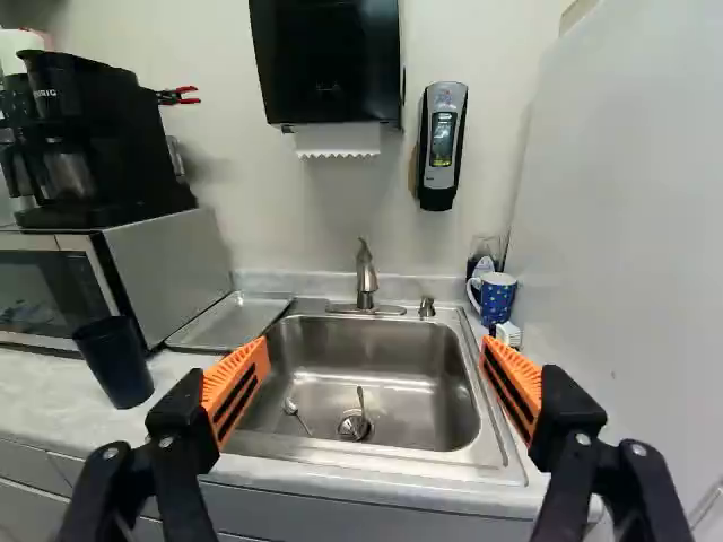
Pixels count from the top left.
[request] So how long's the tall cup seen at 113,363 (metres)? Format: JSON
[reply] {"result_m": 0.182}
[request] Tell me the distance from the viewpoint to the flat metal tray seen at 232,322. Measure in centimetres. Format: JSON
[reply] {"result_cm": 81.2}
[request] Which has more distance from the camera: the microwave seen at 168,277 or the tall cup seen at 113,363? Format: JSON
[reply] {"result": "microwave"}
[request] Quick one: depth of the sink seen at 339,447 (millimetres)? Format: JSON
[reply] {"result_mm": 447}
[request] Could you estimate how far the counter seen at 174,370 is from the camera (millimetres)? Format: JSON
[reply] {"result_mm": 619}
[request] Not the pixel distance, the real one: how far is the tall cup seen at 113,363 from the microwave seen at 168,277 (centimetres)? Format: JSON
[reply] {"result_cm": 27.0}
